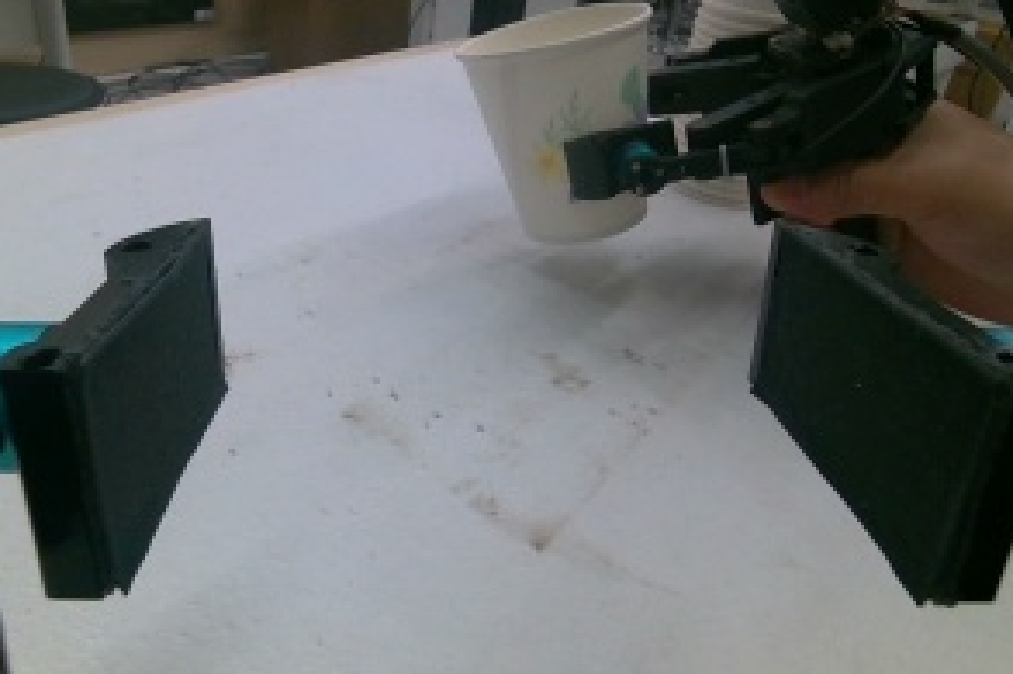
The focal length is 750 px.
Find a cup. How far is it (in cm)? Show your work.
Pixel: (558, 67)
Edge pixels: (485, 122), (641, 122)
Apparent size = 641 − 485 = 156 px
Physical size ≈ 5.9 cm
Distance = focal length × physical size ÷ apparent size = 750 × 5.9 ÷ 156 = 28.4 cm
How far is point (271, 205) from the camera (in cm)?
35.9
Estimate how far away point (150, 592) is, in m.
0.17
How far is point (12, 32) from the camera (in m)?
1.78
